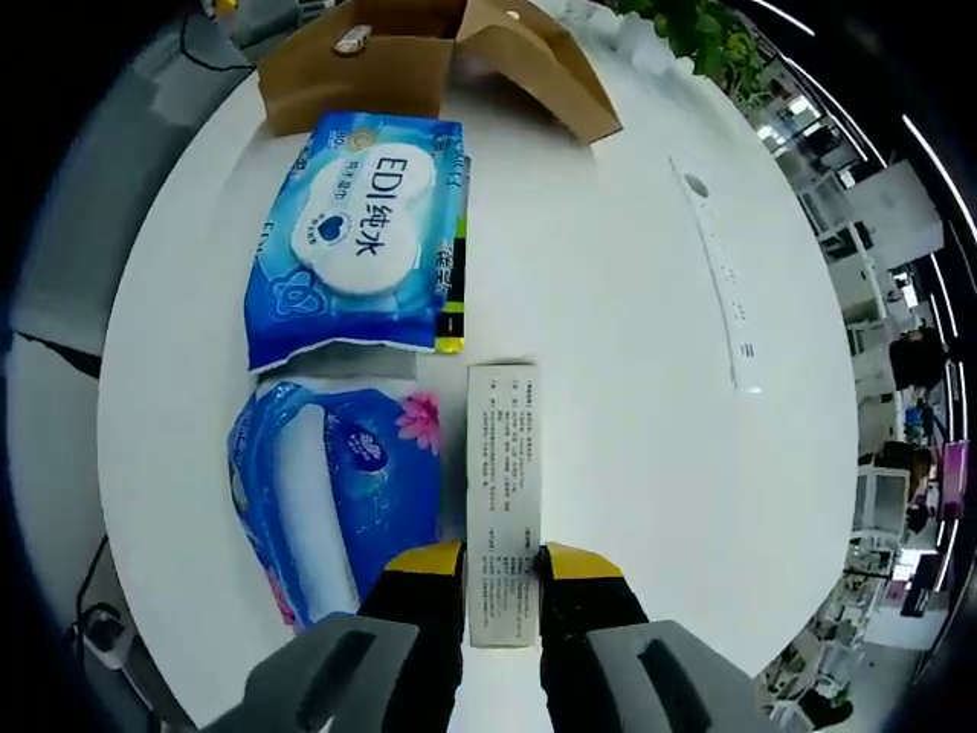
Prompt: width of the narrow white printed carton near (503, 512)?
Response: Around 0.027 m.

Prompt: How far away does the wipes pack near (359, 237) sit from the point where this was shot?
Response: Around 0.139 m.

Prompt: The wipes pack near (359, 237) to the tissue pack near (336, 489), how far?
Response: Around 0.121 m.

